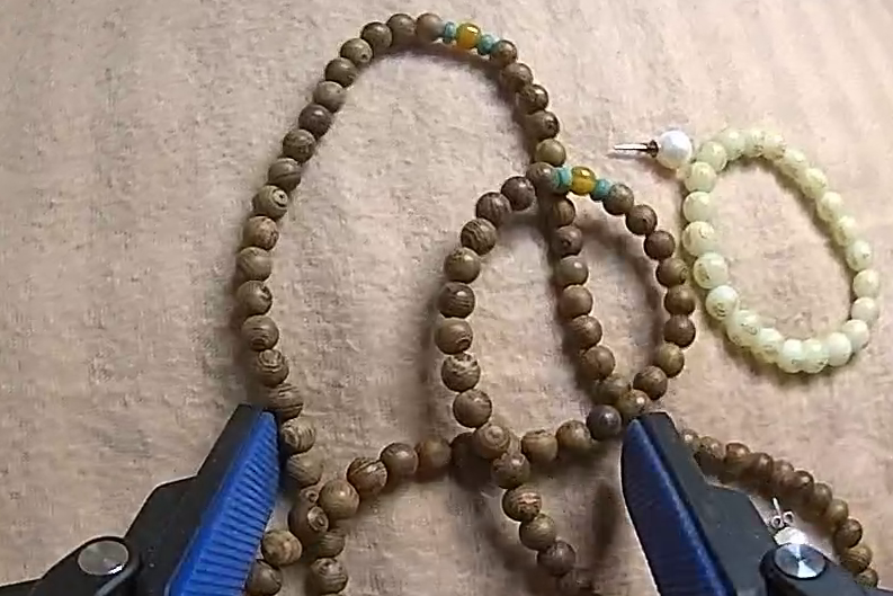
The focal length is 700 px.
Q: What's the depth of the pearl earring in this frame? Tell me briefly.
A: Around 15.4 centimeters.
